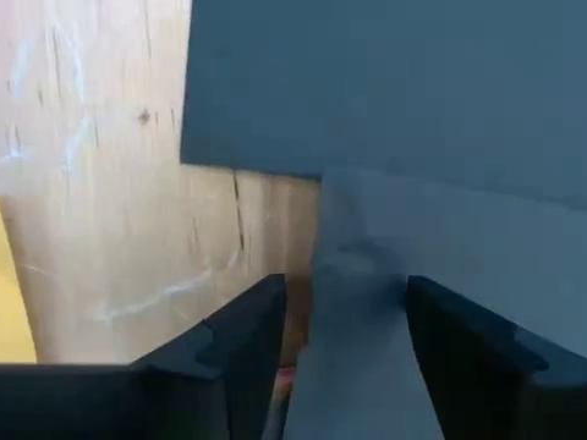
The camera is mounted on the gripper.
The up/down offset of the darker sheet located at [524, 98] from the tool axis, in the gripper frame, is 5.1 cm up.
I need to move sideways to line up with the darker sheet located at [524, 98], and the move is 5.2 cm to the right.
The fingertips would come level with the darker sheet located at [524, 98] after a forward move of 2.4 cm.
